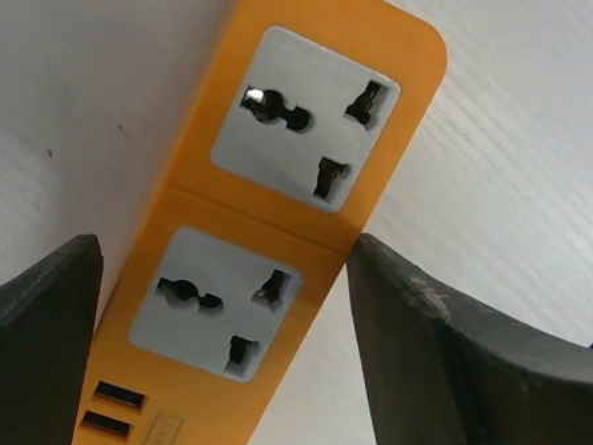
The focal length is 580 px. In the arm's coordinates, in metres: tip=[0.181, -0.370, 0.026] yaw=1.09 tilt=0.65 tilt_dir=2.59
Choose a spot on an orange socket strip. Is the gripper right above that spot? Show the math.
Orange socket strip: pixel (168, 417)
Where the gripper would land: (223, 244)
Offset right in the image ≈ -0.015 m
Offset up in the image ≈ -0.043 m
Image right, in the arm's axes = (cos(yaw), sin(yaw)) = (cos(1.09), sin(1.09)) = (0.462, 0.887)
Image up, in the arm's axes = (-sin(yaw), cos(yaw)) = (-0.887, 0.462)
Move = offset right * image right + offset up * image up = -0.015 * (0.462, 0.887) + (-0.043) * (-0.887, 0.462) = (0.031, -0.033) m
Goal = tip + move = (0.181, -0.370) + (0.031, -0.033) = (0.212, -0.403) m
Length of the move = sqrt(0.031^2 + (-0.033)^2) = 0.045 m
Lined up (within 0.02 m)? 0.045 >= 0.02, so no
